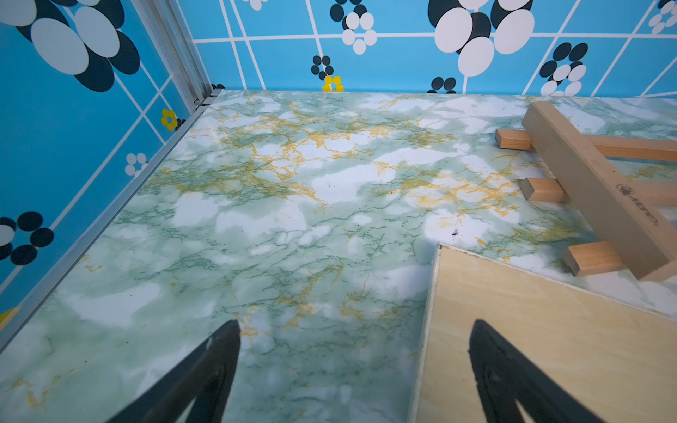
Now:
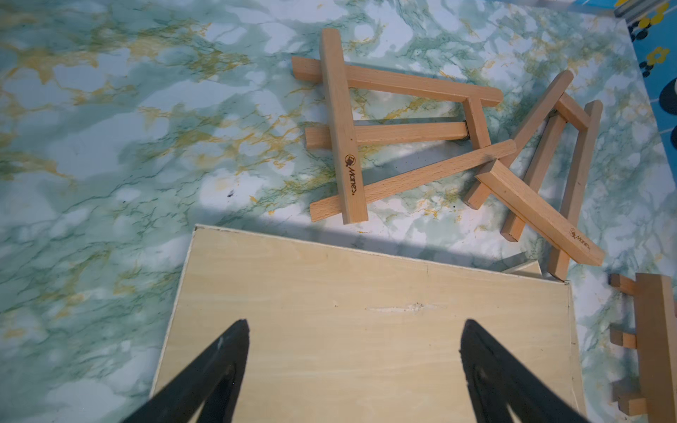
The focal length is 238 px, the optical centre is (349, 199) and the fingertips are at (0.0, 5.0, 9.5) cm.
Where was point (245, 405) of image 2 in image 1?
out of view
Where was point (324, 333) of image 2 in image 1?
out of view
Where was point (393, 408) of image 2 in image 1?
out of view
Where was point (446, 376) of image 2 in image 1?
out of view
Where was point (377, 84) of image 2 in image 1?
[599, 143]
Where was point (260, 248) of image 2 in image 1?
[524, 285]
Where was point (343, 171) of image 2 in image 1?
[624, 200]
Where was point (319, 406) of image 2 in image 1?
out of view
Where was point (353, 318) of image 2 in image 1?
out of view
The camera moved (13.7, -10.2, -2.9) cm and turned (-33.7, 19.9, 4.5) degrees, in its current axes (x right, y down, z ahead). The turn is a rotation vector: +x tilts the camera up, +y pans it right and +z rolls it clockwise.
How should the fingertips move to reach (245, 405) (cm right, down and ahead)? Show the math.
In image 1: out of view, so can't triangulate
Depth ~ 21.3 cm
Right of the camera ~ -9.4 cm
Down from the camera ~ 17.4 cm
Offset = (right, down, depth) - fingertips = (-9.4, 17.4, 21.3) - (0.0, 5.0, 9.5) = (-9.4, 12.4, 11.8) cm
Is that point where the fingertips would close? no
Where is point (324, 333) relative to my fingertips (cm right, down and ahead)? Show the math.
In image 1: out of view, so can't triangulate
Depth ~ 23.8 cm
Right of the camera ~ -2.6 cm
Down from the camera ~ 12.7 cm
Offset = (right, down, depth) - fingertips = (-2.6, 12.7, 23.8) - (0.0, 5.0, 9.5) = (-2.6, 7.7, 14.3) cm
Is that point where the fingertips would close? no
